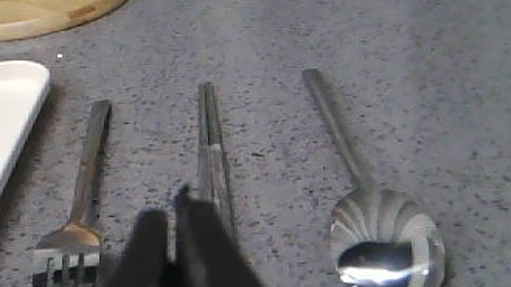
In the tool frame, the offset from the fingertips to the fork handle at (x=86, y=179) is 38 millimetres left, 100 millimetres down and 199 millimetres forward.
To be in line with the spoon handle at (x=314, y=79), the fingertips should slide 74 millimetres right.
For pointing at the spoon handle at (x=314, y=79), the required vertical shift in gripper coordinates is down.
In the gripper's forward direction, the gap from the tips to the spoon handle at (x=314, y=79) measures 273 millimetres.
